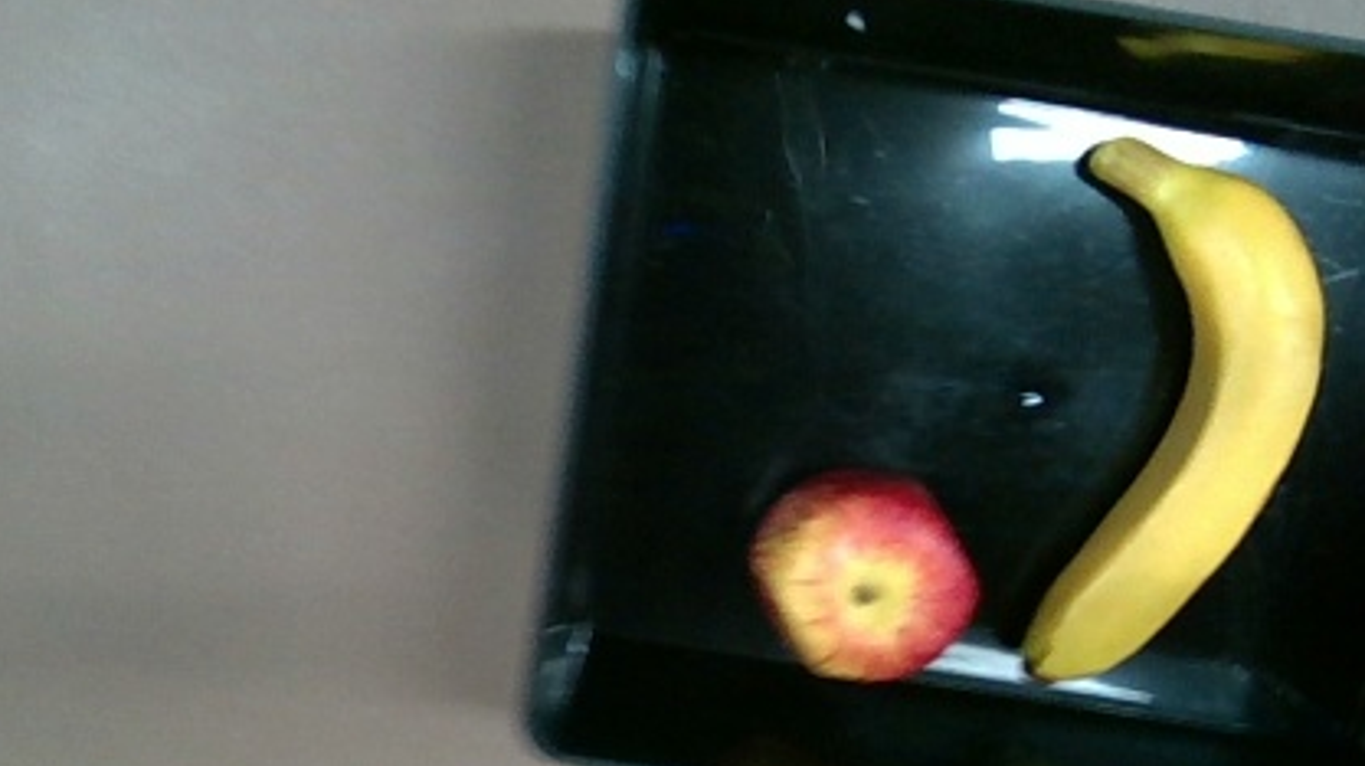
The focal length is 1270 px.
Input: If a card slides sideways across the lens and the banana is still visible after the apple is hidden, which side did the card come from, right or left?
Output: left
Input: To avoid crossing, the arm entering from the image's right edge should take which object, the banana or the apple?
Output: the banana
